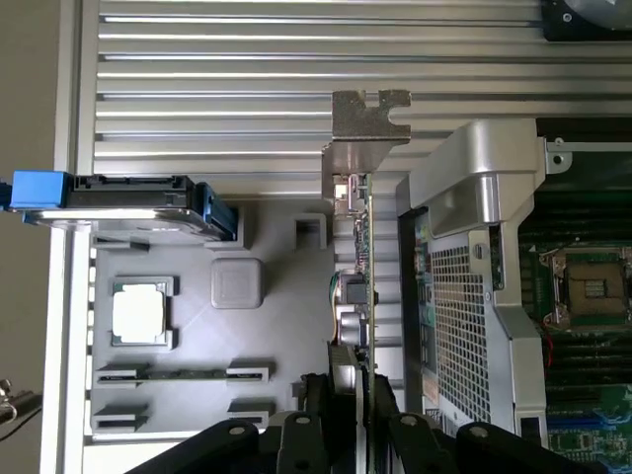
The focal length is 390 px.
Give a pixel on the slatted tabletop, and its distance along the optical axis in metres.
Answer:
(217, 79), 0.383 metres

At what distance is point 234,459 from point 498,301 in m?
0.17

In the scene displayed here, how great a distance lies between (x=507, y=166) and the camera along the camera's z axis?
207mm

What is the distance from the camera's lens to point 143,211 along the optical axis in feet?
0.70

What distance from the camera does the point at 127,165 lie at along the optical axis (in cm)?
37.3

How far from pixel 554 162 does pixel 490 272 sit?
7.0 centimetres

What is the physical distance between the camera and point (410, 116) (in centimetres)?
38.7

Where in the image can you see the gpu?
(360,270)

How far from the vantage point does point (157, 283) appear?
343mm

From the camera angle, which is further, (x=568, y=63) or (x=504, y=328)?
(x=568, y=63)

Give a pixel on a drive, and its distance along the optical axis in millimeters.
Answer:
(123, 199), 212 millimeters

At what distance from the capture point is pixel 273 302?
0.36 metres

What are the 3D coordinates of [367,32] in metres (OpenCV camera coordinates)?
(0.054, -0.215, 0.395)

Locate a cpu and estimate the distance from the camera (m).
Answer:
(138,313), 0.335 m

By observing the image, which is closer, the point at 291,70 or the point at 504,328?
the point at 504,328

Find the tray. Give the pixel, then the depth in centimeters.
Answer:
(281, 332), 35.5 centimeters

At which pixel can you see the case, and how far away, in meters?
(474, 226), 0.228 meters

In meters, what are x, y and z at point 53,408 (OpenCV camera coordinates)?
(-0.235, 0.150, 0.345)

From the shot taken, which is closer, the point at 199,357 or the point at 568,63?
the point at 199,357

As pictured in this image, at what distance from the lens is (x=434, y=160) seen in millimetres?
263

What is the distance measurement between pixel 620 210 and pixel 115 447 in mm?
515

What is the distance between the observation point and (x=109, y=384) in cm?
31.9

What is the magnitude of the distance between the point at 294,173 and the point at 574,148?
23.2 centimetres
